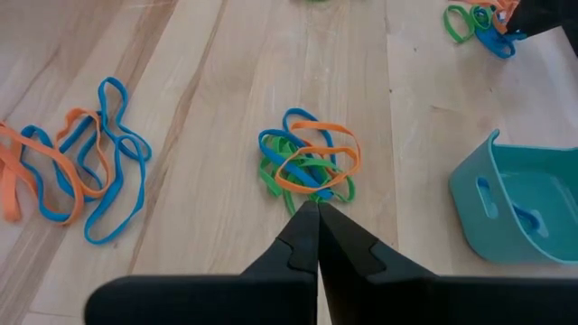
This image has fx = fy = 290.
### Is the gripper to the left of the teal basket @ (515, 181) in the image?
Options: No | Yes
Yes

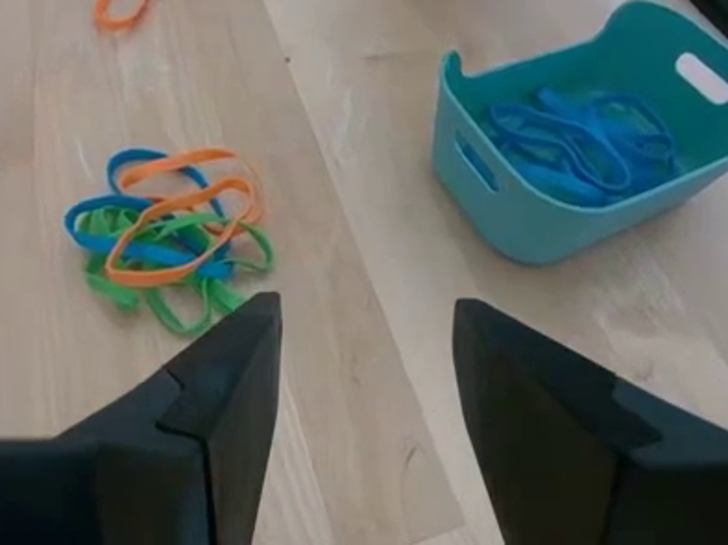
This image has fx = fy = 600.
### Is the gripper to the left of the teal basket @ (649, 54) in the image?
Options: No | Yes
Yes

